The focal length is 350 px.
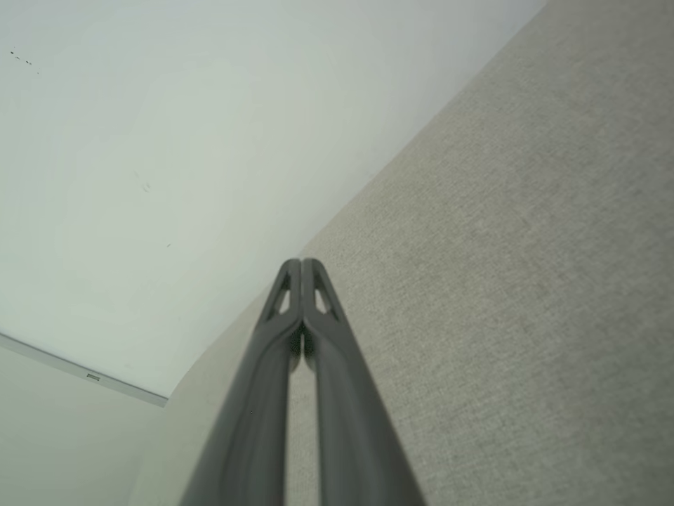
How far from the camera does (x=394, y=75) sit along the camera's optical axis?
516mm

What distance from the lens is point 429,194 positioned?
30.2 centimetres

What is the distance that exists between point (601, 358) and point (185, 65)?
0.580 meters

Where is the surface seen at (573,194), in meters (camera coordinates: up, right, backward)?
(0.032, 0.127, -0.195)

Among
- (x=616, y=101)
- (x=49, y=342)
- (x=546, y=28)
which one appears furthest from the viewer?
(x=49, y=342)

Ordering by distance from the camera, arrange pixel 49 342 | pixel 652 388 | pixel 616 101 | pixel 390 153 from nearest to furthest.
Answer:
pixel 652 388 → pixel 616 101 → pixel 390 153 → pixel 49 342

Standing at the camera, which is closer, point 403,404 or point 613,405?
point 613,405

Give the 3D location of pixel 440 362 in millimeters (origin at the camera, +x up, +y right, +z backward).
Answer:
(-63, 59, -204)

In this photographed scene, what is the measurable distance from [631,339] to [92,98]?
69.3cm

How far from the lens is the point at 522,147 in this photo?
24.3 cm

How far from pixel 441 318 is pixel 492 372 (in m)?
0.047

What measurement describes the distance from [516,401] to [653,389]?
0.050 meters

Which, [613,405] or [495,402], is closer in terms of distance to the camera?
[613,405]

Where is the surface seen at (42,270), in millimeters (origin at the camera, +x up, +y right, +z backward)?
(-40, -672, -706)

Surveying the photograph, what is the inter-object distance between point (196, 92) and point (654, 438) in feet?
1.970

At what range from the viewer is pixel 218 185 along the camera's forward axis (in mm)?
606

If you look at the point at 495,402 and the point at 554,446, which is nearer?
the point at 554,446

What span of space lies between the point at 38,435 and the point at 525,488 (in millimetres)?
1145

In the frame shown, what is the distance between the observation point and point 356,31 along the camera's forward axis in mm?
480

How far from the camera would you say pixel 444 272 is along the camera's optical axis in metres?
0.237

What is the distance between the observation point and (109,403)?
3.108 feet

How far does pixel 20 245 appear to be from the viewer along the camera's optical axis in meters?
0.665

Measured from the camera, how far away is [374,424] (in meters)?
0.059
